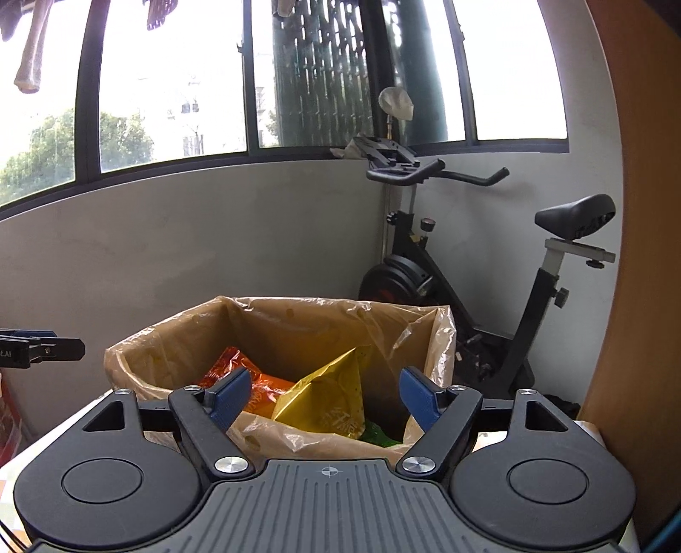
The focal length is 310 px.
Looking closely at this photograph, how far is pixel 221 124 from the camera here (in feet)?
4.12

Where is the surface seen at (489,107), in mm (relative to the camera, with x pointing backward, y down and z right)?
(-1110, -848, 726)

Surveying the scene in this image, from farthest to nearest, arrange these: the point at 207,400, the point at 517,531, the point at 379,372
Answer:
the point at 379,372
the point at 207,400
the point at 517,531

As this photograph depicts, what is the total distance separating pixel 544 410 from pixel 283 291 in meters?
1.37

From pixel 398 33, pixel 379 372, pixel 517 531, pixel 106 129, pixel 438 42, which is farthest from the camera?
pixel 398 33

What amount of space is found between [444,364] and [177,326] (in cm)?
29.1

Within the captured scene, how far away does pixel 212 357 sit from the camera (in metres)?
0.39

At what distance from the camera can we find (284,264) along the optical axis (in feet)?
4.57

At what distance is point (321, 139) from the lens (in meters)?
1.56

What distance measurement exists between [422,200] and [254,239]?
0.80 m

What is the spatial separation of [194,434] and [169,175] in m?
1.25

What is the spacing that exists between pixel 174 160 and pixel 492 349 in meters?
1.45

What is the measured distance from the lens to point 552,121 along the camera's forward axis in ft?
2.89

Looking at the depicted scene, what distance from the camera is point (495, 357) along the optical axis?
93.6 centimetres

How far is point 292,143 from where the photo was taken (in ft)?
4.84

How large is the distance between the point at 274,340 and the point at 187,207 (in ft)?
3.13

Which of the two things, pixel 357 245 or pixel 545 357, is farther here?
pixel 357 245

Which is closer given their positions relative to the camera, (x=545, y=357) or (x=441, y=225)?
(x=545, y=357)

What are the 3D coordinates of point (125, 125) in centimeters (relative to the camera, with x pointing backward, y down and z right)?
(-104.0, -75.0, -88.2)

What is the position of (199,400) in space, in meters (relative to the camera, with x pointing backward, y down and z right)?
(-0.090, 0.032, -0.039)

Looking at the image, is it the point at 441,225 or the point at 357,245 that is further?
the point at 357,245

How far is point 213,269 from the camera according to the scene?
123.1cm

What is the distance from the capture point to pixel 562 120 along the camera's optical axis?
838 millimetres
